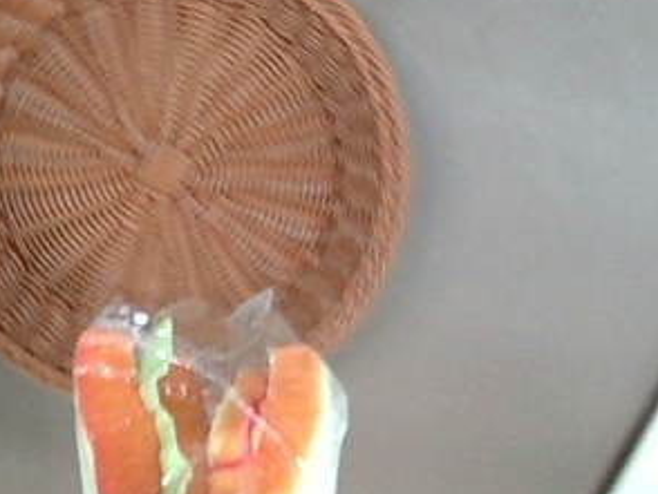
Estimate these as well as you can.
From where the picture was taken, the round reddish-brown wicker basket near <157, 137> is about 0.53 meters away.
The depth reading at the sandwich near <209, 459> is 0.16 meters.
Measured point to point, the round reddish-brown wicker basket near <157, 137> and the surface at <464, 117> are 0.20 meters apart.
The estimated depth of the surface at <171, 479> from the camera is 0.15 meters.
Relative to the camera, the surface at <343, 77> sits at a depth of 0.52 meters.
